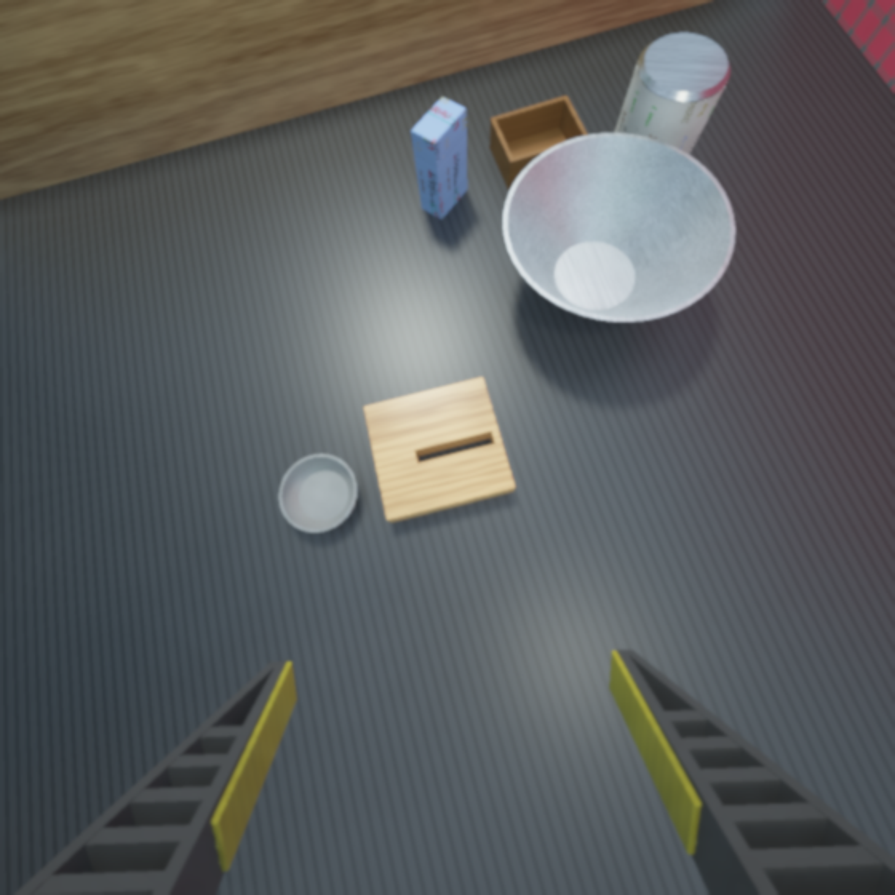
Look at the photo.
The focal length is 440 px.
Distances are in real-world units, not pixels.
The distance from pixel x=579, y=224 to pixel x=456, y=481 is 28.0 cm.
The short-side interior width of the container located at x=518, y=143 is 5.3 cm.
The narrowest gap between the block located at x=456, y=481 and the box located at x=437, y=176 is 19.3 cm.
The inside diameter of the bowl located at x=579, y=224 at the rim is 18.0 cm.
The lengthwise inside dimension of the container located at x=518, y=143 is 7.5 cm.
